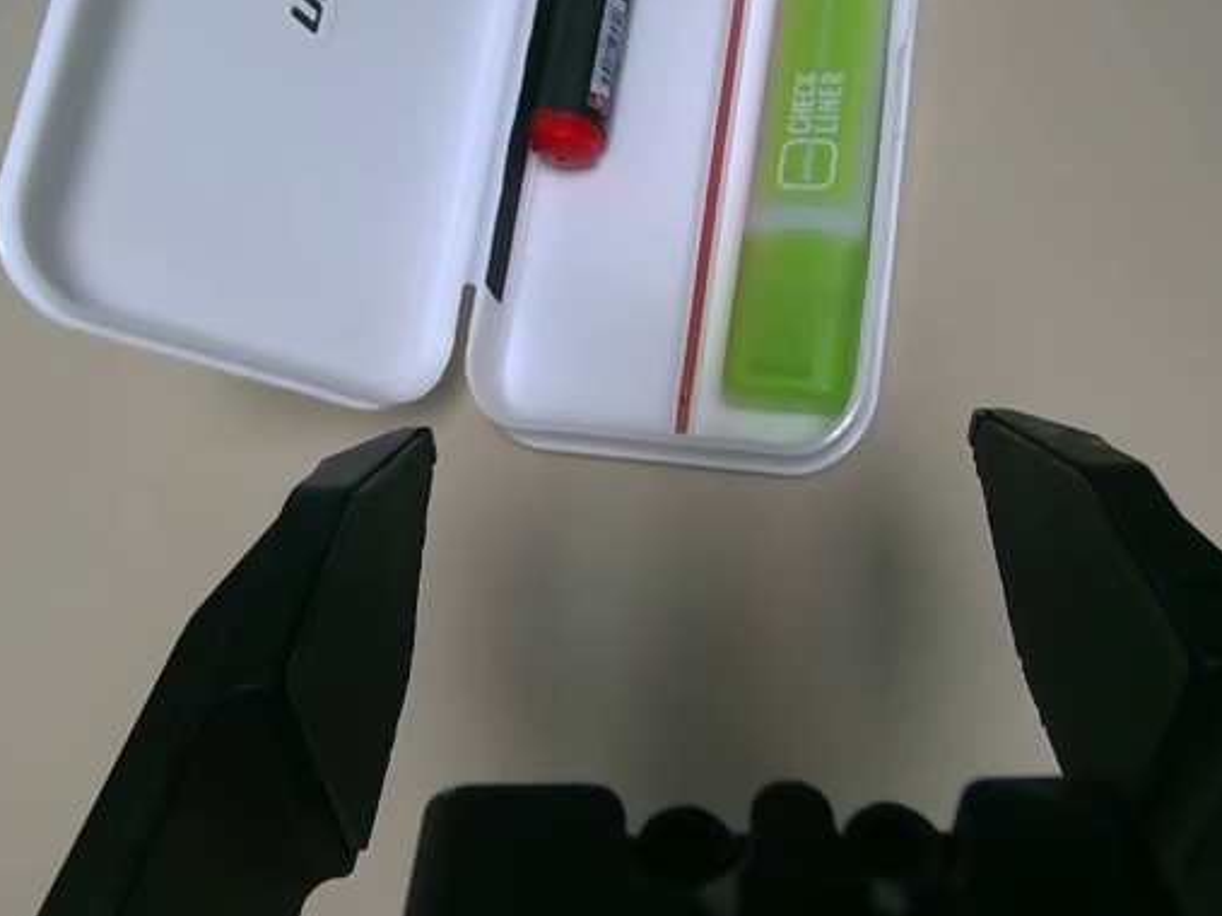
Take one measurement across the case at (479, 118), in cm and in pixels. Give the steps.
Physical span ≈ 16.4 cm
Edge pixels: (29, 76), (900, 159)
Span in pixels = √((900 − 29)² + (159 − 76)²) = 875 px
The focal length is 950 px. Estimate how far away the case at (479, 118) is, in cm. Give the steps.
Distance from the camera = focal length × physical span ÷ span in pixels = 950 × 16.4 ÷ 875 = 17.8 cm
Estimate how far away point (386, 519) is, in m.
0.11
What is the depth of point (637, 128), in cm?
21.7
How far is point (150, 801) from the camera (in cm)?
6.7
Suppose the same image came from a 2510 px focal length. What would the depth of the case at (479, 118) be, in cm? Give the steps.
Distance from the camera = focal length × physical span ÷ span in pixels = 2510 × 16.4 ÷ 875 = 47.0 cm
